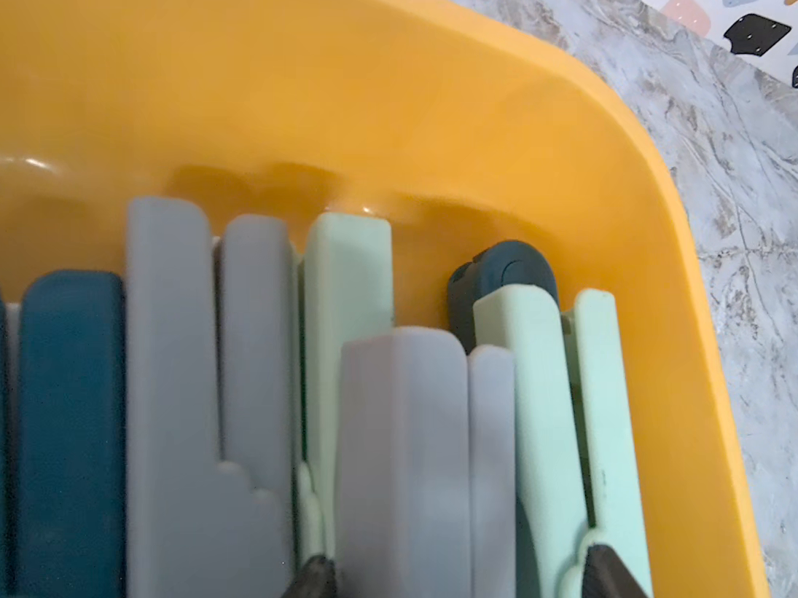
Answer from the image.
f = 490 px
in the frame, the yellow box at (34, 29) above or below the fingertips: above
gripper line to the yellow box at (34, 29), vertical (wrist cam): 0.089 m up
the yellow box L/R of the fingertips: left
